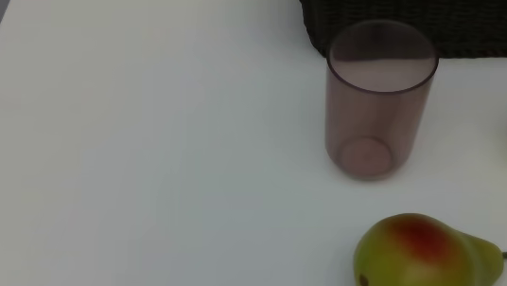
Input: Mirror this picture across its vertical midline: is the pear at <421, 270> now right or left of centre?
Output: left
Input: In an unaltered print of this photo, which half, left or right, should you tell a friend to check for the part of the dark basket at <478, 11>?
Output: right
